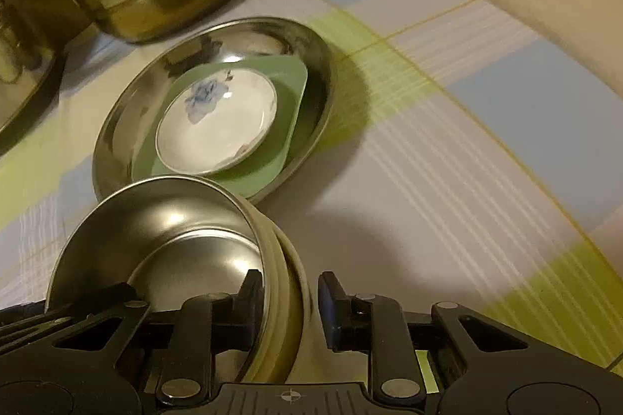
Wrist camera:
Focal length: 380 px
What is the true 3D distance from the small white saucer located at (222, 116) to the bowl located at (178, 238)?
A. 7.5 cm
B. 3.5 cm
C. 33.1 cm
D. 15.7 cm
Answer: D. 15.7 cm
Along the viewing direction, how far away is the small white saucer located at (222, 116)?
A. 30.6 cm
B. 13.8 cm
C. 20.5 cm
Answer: A. 30.6 cm
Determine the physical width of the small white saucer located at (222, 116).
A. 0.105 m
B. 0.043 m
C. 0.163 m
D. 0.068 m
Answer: A. 0.105 m
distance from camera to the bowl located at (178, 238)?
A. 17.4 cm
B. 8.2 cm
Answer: A. 17.4 cm
